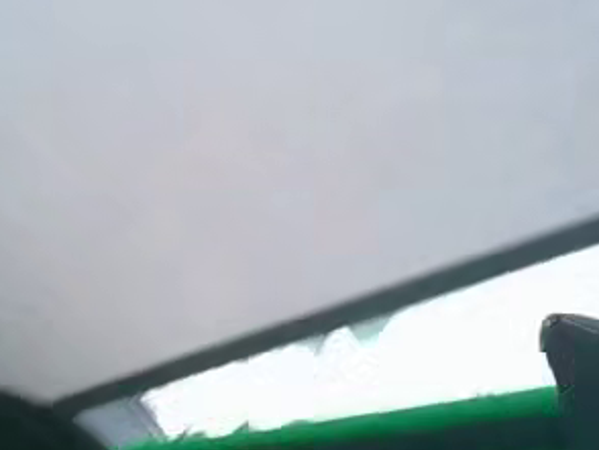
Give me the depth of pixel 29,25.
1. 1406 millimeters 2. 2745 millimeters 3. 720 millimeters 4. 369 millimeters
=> 3
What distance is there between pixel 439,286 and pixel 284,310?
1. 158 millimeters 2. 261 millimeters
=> 1
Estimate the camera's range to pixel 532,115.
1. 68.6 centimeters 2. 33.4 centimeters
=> 1
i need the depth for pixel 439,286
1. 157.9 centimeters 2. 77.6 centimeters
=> 2
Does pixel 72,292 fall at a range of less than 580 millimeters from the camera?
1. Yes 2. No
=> 2
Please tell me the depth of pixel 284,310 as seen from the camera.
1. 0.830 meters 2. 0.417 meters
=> 1
